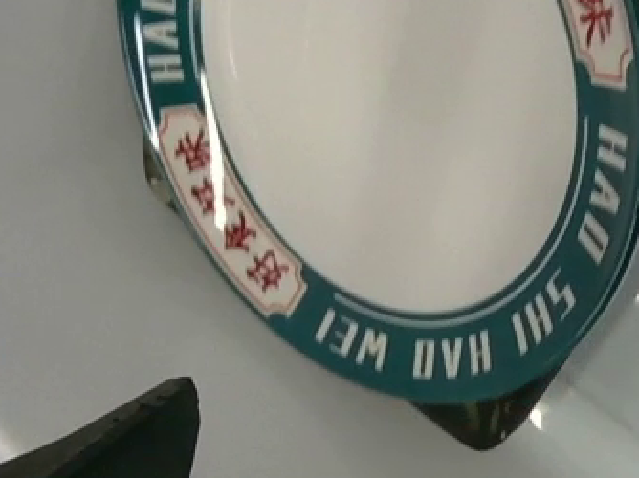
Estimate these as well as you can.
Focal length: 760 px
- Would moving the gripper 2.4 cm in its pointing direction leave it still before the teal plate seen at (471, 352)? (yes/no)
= Yes
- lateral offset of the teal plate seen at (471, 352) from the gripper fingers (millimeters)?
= right by 16
